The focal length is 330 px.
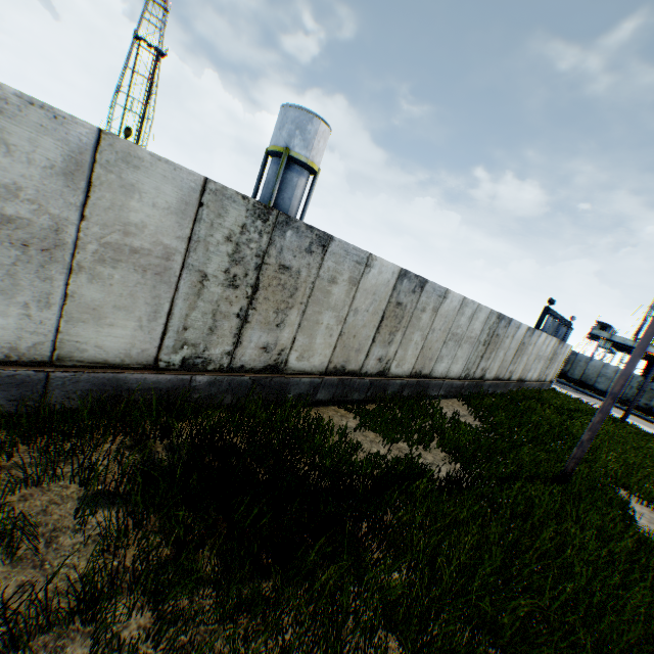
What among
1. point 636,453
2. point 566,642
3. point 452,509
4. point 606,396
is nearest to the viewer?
point 566,642

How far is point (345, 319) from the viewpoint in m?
7.36

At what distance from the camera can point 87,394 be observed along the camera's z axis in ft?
14.9

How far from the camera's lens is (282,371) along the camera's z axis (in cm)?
675

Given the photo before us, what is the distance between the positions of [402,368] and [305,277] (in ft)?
16.1

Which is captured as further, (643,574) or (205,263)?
(643,574)

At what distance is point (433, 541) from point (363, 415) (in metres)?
3.94

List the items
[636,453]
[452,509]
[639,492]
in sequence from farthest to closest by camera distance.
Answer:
[636,453]
[639,492]
[452,509]

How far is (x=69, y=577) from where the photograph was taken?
2553 millimetres

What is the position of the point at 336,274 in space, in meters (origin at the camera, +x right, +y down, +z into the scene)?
(0.20, -1.07, 6.67)

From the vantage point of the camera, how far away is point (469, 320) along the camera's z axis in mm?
11336

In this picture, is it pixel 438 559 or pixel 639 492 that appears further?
pixel 639 492

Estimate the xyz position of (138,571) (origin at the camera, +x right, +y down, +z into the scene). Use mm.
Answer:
(-1784, 2315, 3094)

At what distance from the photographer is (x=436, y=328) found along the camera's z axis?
33.2ft

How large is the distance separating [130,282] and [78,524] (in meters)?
2.82

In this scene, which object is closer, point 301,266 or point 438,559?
point 438,559

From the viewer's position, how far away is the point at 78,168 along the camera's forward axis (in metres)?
3.65

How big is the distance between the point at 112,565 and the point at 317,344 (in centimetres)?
488

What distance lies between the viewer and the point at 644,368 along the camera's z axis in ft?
155

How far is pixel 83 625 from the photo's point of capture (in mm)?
2586

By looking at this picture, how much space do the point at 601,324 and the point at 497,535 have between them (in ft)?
168

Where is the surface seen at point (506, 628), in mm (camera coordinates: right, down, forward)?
(1981, 3335, 3611)

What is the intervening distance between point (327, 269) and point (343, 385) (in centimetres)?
315
